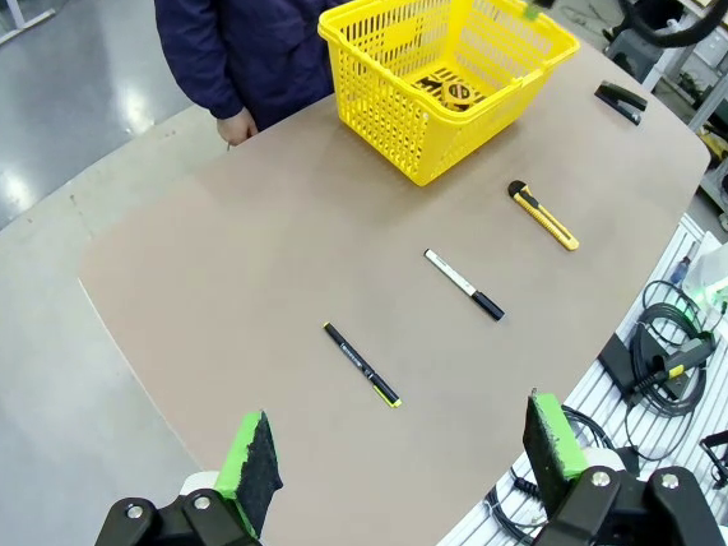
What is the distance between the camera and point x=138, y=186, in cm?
166 centimetres or so.
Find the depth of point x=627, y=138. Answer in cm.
It's 82 centimetres away.
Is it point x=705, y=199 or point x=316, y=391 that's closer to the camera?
Pretty sure it's point x=316, y=391.
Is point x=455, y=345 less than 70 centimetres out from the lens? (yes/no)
yes
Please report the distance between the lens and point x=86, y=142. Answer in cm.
Point x=86, y=142 sits about 175 centimetres away.
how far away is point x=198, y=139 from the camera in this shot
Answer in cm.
It's 181 centimetres away.
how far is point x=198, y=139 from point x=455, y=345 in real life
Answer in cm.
My estimate is 161 centimetres.
